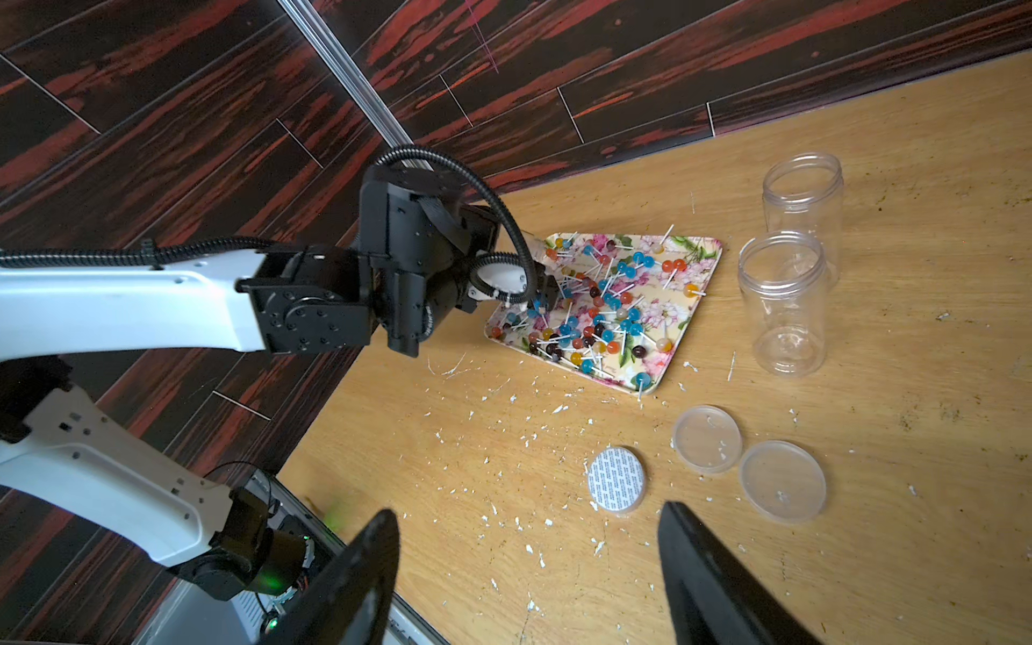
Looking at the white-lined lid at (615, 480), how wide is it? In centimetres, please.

Something like 5.4 centimetres.

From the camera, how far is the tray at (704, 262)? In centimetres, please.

I'd say 43.5 centimetres.

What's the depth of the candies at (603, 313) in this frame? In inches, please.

Close to 18.5 inches.

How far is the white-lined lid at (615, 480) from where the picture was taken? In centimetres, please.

Maybe 33.4 centimetres.

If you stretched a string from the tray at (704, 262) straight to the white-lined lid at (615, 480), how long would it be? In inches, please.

approx 10.4 inches

